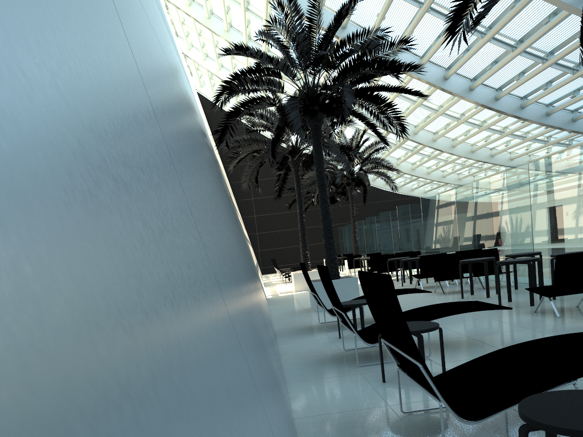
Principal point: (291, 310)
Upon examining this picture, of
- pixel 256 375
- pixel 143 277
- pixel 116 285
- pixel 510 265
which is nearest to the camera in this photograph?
pixel 116 285

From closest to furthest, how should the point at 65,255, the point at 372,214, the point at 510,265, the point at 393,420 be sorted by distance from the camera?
1. the point at 65,255
2. the point at 393,420
3. the point at 510,265
4. the point at 372,214

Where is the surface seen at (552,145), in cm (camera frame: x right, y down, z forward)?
(1076, -682, 2045)

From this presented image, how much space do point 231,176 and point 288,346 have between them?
29752mm

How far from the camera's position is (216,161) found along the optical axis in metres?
11.3

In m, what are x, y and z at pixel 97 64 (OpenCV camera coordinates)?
(-0.40, -0.50, 1.01)

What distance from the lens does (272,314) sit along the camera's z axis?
1121cm

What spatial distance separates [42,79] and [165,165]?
3.12 feet

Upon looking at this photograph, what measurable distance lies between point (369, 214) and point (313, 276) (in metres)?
20.5

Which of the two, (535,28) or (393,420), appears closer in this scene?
(393,420)

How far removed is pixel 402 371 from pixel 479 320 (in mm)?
4329

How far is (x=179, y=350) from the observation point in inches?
32.6

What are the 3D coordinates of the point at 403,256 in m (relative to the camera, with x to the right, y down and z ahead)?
(3.94, -1.90, 17.49)

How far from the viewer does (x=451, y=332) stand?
6.82 meters

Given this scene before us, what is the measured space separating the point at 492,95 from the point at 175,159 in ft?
59.1

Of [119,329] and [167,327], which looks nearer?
[119,329]

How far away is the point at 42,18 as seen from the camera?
713 millimetres

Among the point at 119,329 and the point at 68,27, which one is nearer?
the point at 119,329

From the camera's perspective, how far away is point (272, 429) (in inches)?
77.7

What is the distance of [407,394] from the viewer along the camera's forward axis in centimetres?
434

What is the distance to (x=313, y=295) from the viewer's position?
890cm

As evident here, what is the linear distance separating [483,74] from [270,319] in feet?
41.0

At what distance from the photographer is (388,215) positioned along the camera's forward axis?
2203 centimetres
